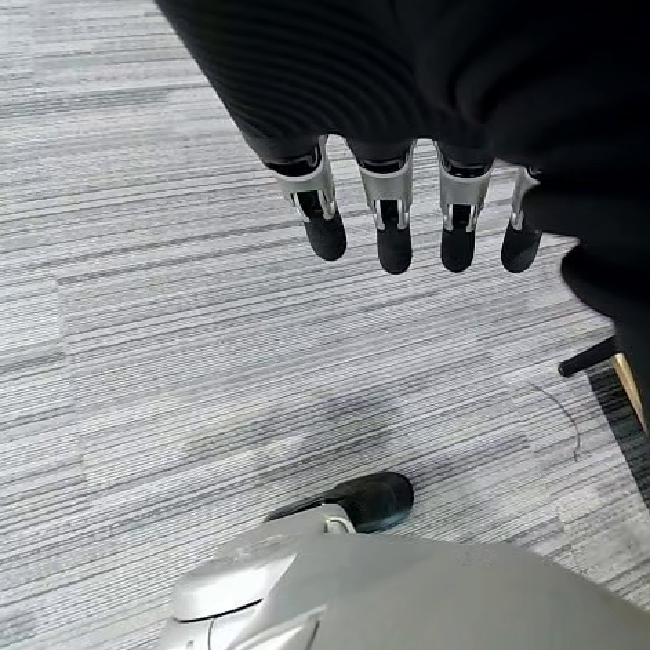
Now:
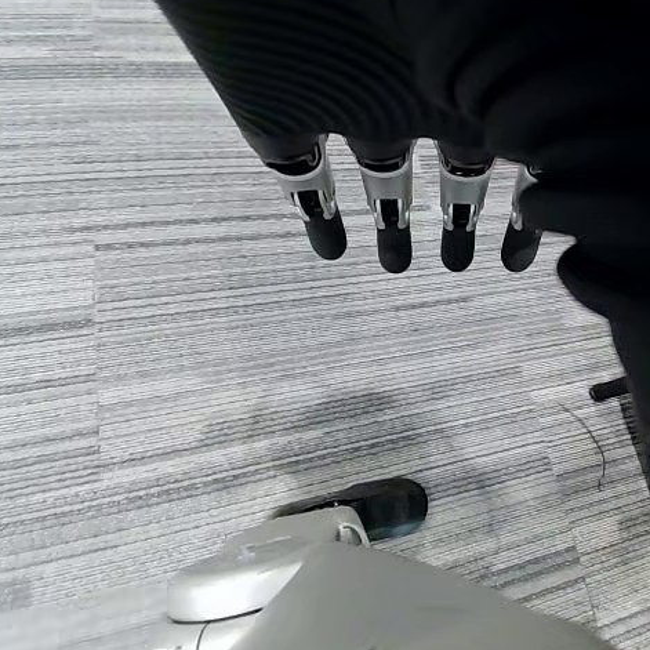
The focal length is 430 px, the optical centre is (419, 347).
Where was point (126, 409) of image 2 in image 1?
[107, 436]
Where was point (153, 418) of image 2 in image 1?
[135, 442]
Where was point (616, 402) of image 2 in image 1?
[584, 375]
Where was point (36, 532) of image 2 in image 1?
[32, 564]
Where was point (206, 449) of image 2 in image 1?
[191, 465]
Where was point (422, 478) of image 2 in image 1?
[406, 469]
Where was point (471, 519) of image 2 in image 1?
[456, 503]
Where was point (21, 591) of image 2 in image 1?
[24, 622]
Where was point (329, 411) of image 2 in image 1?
[308, 416]
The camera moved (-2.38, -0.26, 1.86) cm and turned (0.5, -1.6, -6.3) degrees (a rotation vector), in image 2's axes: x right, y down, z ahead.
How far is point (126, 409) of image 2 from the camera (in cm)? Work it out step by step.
In image 1: (107, 436)
Lens distortion: small
Without the rotation = (107, 436) rotated by (-0.5, 1.6, 6.3) degrees = (117, 405)
Parallax in x = 117 − 126 = -9 px, too small to triangulate
Depth ≈ 49.7 cm
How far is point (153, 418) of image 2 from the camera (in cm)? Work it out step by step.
In image 1: (135, 442)
Lens distortion: small
Without the rotation = (135, 442) rotated by (-0.5, 1.6, 6.3) degrees = (143, 414)
Parallax in x = 143 − 153 = -10 px
Pixels from centre = 143 − 419 = -276 px
Depth = (focal length × move right − pixels from centre × move ahead) / parallax = (430 × (-2.38) − (-276) × 1.86) / (-10) = (-1023.4 − (-513.36)) / (-10) = -510.04 / (-10) = 51.0 cm
